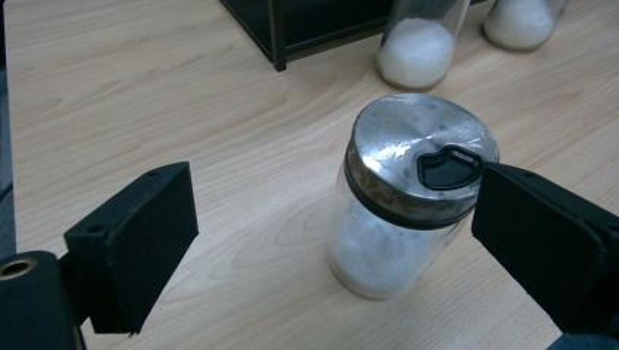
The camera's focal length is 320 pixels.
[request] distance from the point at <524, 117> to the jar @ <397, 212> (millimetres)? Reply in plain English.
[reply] Approximately 248 millimeters.
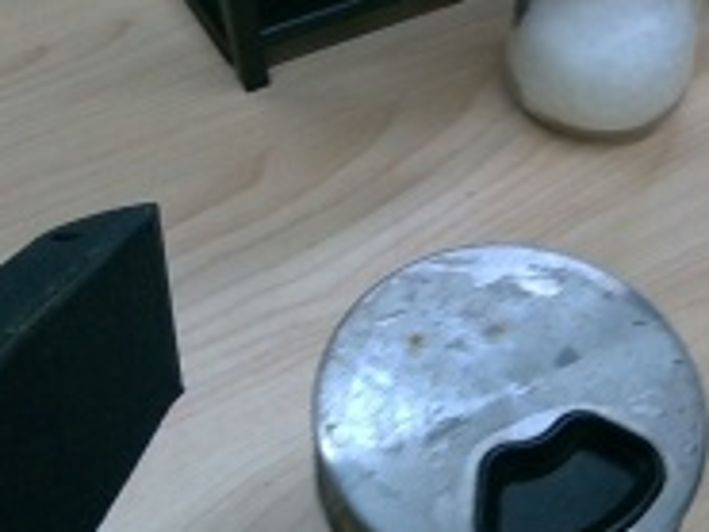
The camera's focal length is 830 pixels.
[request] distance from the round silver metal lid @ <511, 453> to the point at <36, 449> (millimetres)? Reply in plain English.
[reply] Approximately 53 millimeters.
